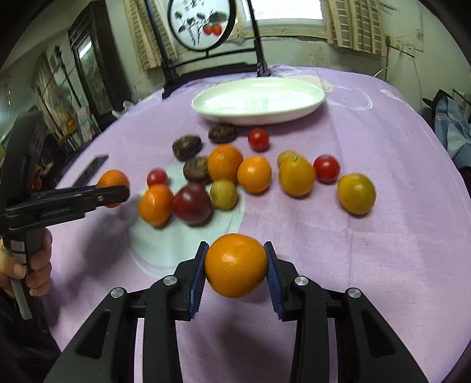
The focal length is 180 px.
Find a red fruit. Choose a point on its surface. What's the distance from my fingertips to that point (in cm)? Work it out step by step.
Where the fingertips would meet: pixel (237, 250), depth ~ 12.9 cm
Red fruit: pixel (192, 206), depth ~ 16.1 cm
Forward = object depth - fingertip depth = 16.1 - 12.9 = 3.2 cm
Right of the fingertips ~ -4.1 cm
Down from the fingertips ~ -3.1 cm
Straight-line distance = sqrt(forward**2 + right**2 + down**2) = sqrt(3.2**2 + (-4.1)**2 + (-3.1)**2) = 6.1 cm
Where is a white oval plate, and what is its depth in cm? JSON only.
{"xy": [262, 100], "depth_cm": 33.2}
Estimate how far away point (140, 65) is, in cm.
90.4
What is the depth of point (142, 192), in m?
0.231
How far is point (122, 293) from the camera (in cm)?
6.0
